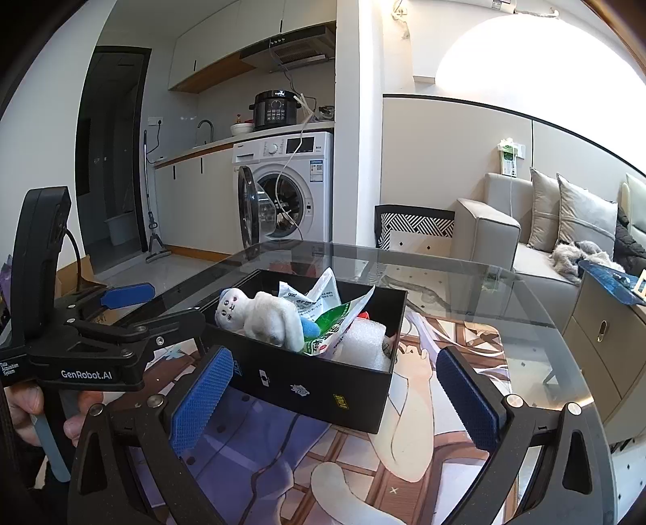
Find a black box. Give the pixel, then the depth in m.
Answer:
[323,388], 0.165 m

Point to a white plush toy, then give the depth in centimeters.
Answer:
(263, 319), 17.0 centimeters

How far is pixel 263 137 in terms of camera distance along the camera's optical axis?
1.194 metres

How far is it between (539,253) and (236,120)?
2.316m

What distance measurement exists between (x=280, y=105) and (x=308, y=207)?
26.29 inches

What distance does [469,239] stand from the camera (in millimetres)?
887

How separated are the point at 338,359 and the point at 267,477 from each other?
0.352 feet

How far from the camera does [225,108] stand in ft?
5.677

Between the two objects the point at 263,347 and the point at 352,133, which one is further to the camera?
the point at 352,133

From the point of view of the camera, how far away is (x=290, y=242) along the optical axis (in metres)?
0.674

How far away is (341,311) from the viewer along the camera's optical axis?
0.673 ft

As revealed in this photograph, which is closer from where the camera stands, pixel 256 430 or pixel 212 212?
pixel 256 430

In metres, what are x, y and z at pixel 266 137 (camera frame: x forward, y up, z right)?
(1.175, 0.789, -0.382)

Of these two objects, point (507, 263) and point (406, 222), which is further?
point (406, 222)

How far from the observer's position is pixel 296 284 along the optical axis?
281 millimetres

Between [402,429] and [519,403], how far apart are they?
14.1 centimetres

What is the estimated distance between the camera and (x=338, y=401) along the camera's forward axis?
0.166 meters

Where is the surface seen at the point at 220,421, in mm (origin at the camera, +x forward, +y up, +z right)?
(173, -123, -100)

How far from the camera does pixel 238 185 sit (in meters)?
1.261
